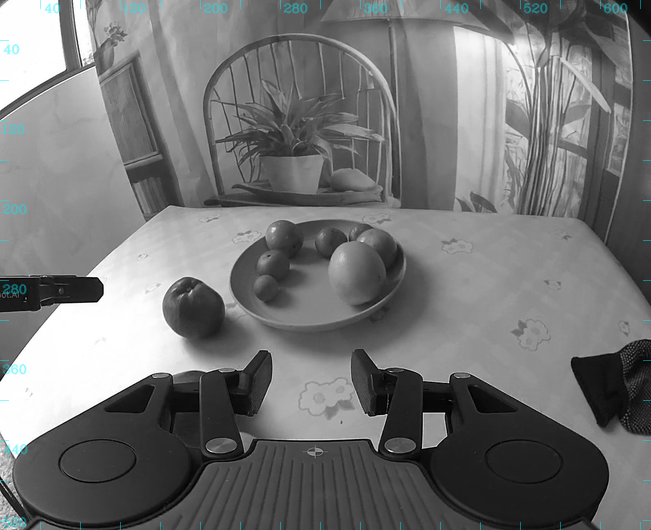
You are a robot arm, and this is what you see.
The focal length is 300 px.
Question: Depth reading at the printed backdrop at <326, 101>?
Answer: 47.9 centimetres

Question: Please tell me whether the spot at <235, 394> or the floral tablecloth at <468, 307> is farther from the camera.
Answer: the floral tablecloth at <468, 307>

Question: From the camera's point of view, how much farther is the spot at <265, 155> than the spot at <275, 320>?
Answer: 28.6 centimetres

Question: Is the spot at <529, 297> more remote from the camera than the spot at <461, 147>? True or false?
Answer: false

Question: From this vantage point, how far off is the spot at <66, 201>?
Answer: 76.4 centimetres

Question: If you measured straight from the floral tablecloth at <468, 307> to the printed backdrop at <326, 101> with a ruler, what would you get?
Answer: 42.5 centimetres

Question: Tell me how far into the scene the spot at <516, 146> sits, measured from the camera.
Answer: 41.9 centimetres

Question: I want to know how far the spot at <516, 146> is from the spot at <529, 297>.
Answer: 32.9 centimetres

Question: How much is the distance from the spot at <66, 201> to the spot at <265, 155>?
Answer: 76.8 centimetres

